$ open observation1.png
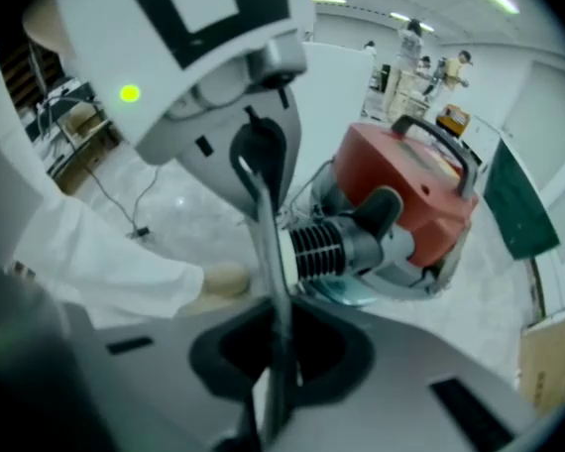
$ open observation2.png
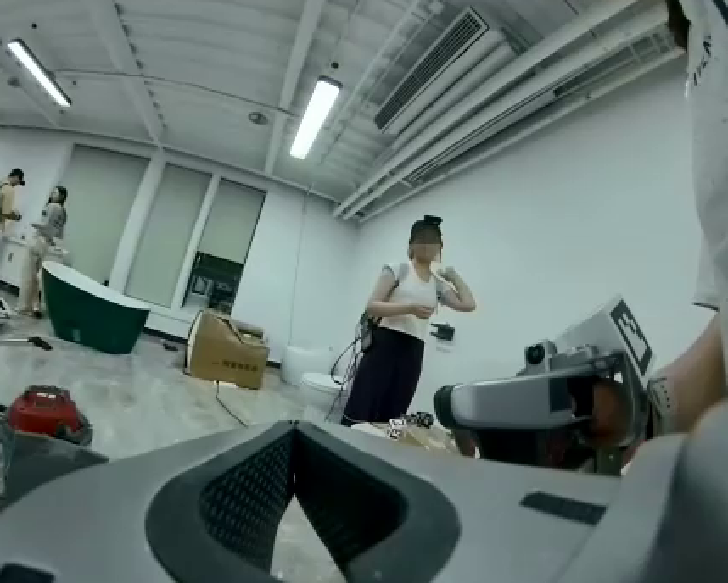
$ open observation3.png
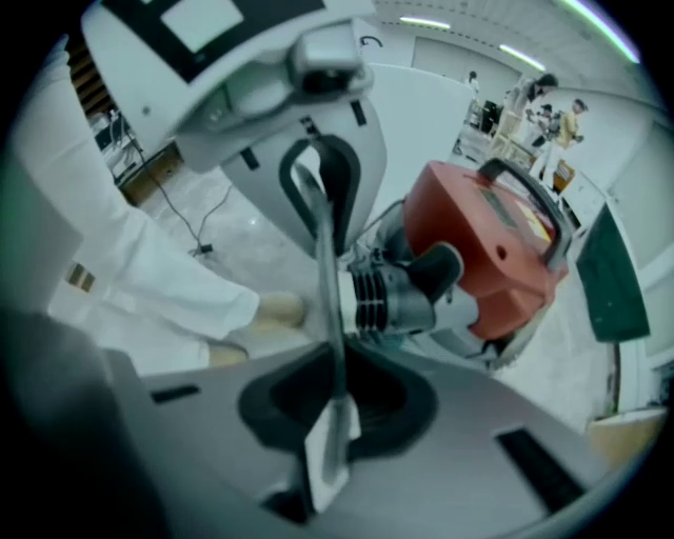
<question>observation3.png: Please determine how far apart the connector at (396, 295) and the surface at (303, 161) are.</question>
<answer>About 74.0cm, straight-line.</answer>
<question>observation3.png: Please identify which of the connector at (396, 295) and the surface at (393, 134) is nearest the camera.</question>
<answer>It looks like the connector at (396, 295) is nearer.</answer>
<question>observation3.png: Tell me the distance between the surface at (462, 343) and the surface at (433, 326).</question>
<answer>Roughly 5.2cm.</answer>
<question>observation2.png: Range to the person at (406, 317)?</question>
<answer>Looks like 139.7cm.</answer>
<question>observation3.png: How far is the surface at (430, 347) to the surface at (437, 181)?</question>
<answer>I'd say 16.6cm.</answer>
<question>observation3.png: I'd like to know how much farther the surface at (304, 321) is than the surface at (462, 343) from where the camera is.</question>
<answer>About 37.1cm further away.</answer>
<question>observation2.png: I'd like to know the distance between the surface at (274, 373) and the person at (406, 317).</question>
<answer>About 244.1cm, straight-line.</answer>
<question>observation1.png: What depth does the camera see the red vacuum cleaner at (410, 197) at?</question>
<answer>It's 10.0cm away.</answer>
